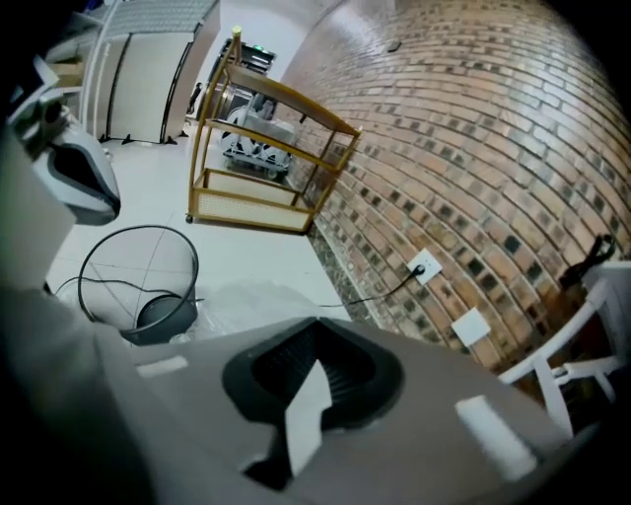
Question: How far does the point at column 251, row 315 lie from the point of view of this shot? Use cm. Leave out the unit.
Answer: 45

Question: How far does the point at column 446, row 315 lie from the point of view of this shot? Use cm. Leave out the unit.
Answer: 35

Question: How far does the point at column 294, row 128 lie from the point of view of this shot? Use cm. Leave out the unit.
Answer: 120

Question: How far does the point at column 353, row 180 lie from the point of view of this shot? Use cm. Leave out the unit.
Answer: 71

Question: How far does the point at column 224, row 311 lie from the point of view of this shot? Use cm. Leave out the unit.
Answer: 42

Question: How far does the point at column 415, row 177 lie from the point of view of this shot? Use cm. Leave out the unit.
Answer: 46

